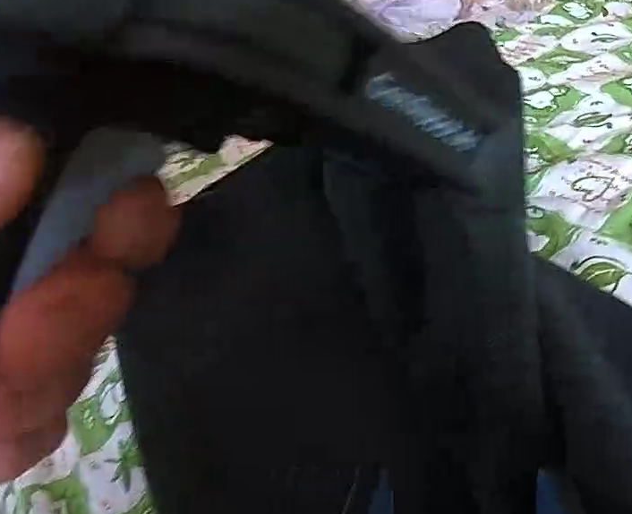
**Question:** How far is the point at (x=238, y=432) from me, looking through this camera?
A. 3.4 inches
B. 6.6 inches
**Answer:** B

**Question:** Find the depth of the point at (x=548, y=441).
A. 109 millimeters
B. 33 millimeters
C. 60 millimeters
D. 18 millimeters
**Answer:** A

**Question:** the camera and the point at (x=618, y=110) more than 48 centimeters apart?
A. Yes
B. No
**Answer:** B

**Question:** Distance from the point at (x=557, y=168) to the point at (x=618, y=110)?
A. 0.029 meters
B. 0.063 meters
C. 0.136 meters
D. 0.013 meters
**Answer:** B

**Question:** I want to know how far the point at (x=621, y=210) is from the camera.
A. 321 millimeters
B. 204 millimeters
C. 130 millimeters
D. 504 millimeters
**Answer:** B

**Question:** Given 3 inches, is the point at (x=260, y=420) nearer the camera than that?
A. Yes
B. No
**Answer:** B

